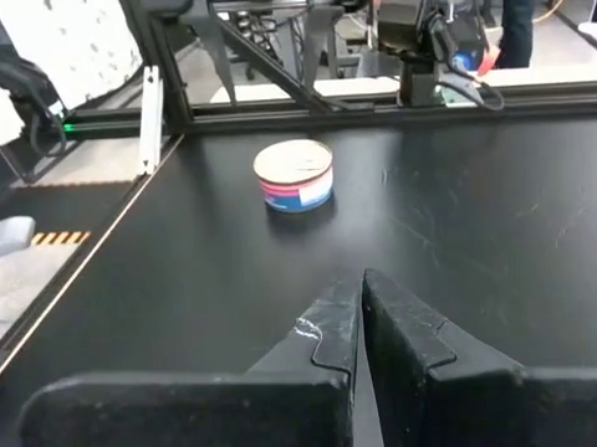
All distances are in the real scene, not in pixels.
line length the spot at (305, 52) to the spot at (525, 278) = 26.9 centimeters
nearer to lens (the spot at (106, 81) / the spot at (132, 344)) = the spot at (132, 344)
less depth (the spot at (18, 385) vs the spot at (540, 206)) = the spot at (18, 385)
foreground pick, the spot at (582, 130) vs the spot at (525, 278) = the spot at (525, 278)
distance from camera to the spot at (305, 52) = 35.2 centimeters
